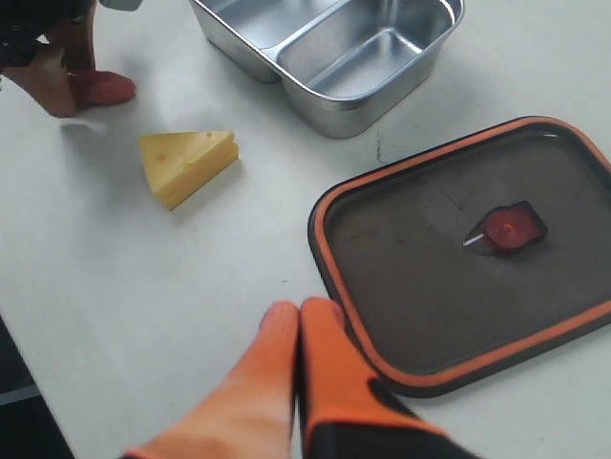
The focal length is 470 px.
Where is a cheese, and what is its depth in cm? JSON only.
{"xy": [186, 161], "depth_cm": 33.3}
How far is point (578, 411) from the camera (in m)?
0.275
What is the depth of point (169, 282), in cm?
33.1
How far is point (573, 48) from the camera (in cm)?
40.3
